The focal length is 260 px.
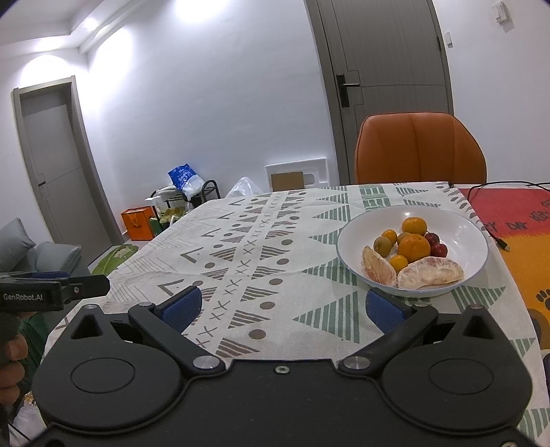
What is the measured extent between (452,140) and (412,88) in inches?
38.21

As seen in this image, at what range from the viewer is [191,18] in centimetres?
144.6

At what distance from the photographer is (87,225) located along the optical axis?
2188 millimetres

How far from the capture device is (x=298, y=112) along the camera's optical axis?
5.493 ft

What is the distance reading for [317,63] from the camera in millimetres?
1469

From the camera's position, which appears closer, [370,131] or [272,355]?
[272,355]

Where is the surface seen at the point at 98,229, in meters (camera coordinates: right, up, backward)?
(-2.047, -0.030, -2.334)

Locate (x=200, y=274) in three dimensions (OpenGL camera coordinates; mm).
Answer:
(-133, -76, -398)

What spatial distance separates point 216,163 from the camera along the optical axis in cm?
201.0

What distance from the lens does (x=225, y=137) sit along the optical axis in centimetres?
189.4

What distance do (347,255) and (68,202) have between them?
9.240ft

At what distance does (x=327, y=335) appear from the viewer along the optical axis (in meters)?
0.245

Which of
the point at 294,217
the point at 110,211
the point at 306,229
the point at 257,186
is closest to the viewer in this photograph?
the point at 306,229

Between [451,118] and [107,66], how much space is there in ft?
9.488

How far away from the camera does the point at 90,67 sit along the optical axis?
70.66 inches

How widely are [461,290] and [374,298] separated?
217 mm

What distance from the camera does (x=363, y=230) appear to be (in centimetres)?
37.0

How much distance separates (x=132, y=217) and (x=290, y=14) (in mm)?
2347

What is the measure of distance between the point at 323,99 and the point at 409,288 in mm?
1635

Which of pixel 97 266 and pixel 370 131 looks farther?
pixel 97 266

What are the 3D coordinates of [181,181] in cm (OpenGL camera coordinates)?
(-81.7, 37.2, -195.4)

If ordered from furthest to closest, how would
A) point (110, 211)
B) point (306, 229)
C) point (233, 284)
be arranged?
point (110, 211) → point (306, 229) → point (233, 284)

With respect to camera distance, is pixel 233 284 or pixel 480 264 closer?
pixel 480 264
